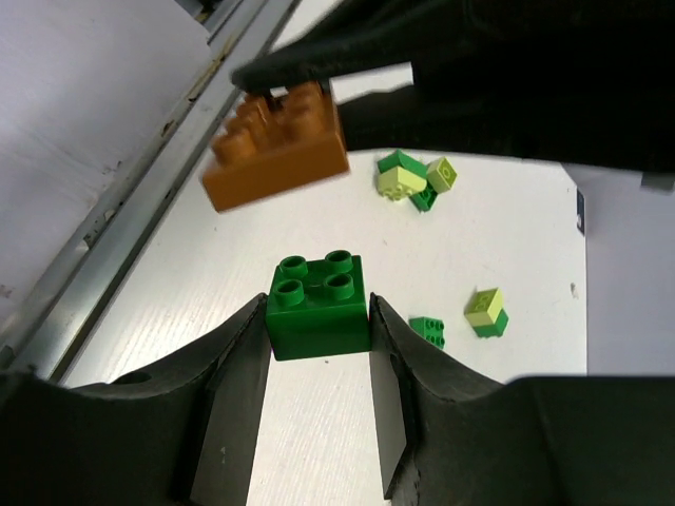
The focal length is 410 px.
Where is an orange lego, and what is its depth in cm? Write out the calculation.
Location: (282, 144)
Endpoints: (216, 159), (337, 121)
Span in the image = sqrt((337 - 216)^2 + (159 - 121)^2) = 127 px
Physical span ≈ 2.8 cm
Depth = focal length * physical span / span in the image = 410 * 2.8 / 127 = 9.0 cm
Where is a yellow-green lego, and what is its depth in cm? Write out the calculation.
Location: (397, 183)
Endpoints: (379, 175), (417, 193)
Span in the image = sqrt((417 - 379)^2 + (193 - 175)^2) = 42 px
Physical span ≈ 4.7 cm
Depth = focal length * physical span / span in the image = 410 * 4.7 / 42 = 45.9 cm
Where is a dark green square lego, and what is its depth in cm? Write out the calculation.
Location: (317, 310)
Endpoints: (267, 310), (365, 299)
Span in the image = sqrt((365 - 267)^2 + (310 - 299)^2) = 99 px
Physical span ≈ 3.0 cm
Depth = focal length * physical span / span in the image = 410 * 3.0 / 99 = 12.4 cm
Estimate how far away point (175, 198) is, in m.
0.312
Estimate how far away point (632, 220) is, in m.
0.784
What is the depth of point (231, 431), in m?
0.086
